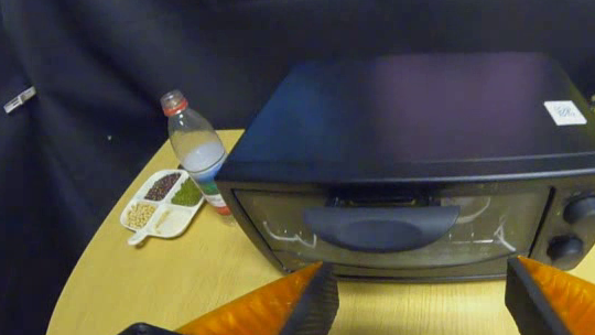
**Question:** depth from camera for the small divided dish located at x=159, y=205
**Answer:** approximately 58.8 cm

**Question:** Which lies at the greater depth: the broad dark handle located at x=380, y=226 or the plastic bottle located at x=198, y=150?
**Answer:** the plastic bottle

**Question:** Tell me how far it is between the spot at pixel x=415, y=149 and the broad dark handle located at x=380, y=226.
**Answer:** approximately 7.5 cm

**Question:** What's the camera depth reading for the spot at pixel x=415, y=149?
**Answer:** approximately 26.7 cm

